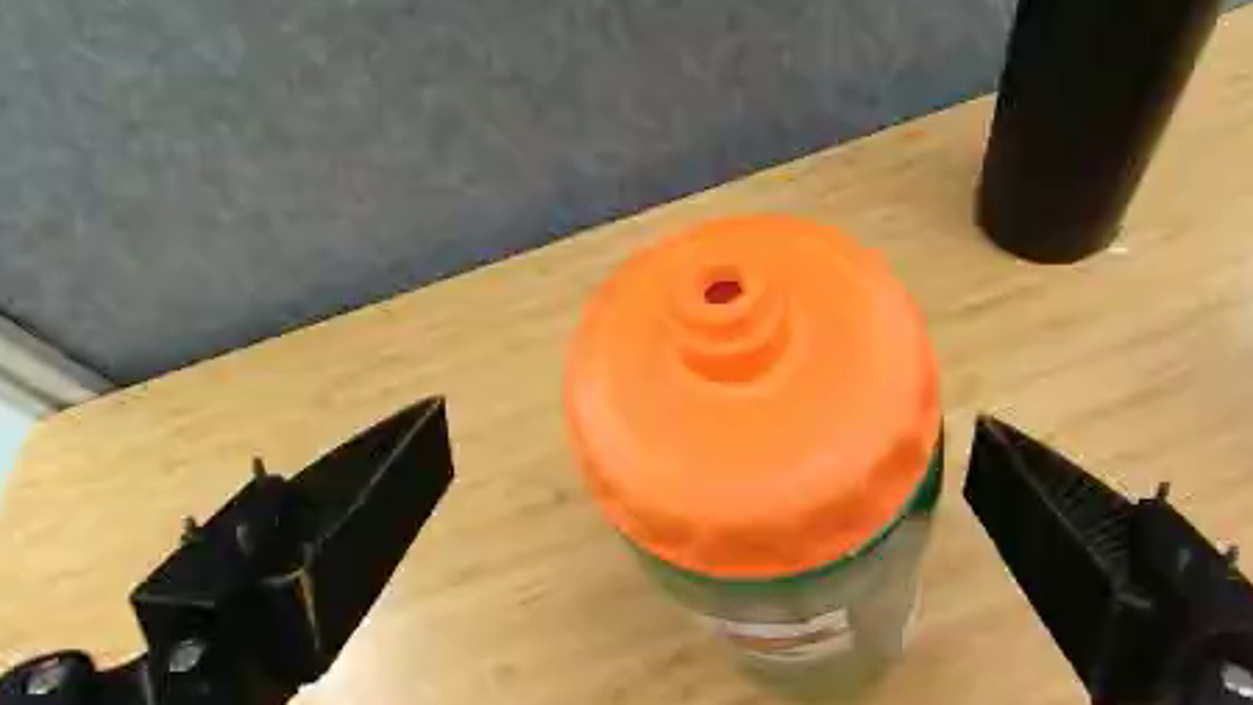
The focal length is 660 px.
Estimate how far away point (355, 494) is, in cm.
13.6
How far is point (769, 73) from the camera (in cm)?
41.2
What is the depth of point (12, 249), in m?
0.35
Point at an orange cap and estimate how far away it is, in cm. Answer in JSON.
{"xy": [753, 413], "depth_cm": 10.4}
